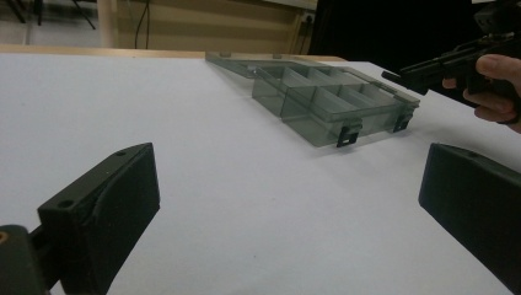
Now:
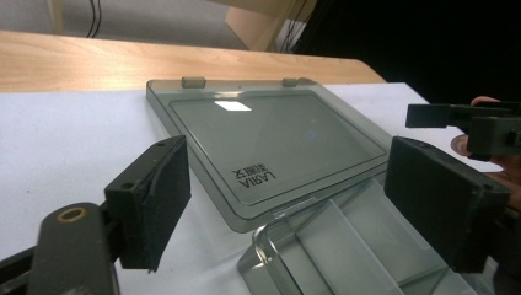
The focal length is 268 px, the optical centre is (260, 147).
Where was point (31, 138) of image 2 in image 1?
[168, 67]
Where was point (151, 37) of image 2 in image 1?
hidden
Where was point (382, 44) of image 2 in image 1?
[369, 54]
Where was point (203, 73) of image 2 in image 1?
hidden
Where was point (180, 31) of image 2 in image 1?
hidden
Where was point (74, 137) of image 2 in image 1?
[181, 68]
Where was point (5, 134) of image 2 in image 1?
[160, 66]
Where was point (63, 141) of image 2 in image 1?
[178, 69]
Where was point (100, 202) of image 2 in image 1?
[197, 81]
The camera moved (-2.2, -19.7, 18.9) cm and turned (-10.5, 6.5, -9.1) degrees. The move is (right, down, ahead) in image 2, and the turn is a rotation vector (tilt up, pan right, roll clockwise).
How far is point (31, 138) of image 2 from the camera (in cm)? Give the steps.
In image 1: (168, 67)
Lens distortion: small
With the camera's turn undone = (168, 67) rotated by (10.5, -6.5, 9.1) degrees = (143, -14)
Disparity in y = -14 − 138 = -152 px
Pixels from centre = -14 − 147 = -161 px
Depth = (focal length × move down − pixels from centre × move ahead) ÷ disparity = (268 × (-19.7) − (-161) × 18.9) ÷ (-152) = (-5279.6 − (-3042.9)) ÷ (-152) = -2236.7 ÷ (-152) = 14.7 cm
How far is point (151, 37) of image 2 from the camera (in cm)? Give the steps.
In image 1: hidden, so can't triangulate
Depth by eye ≈ 156.5 cm
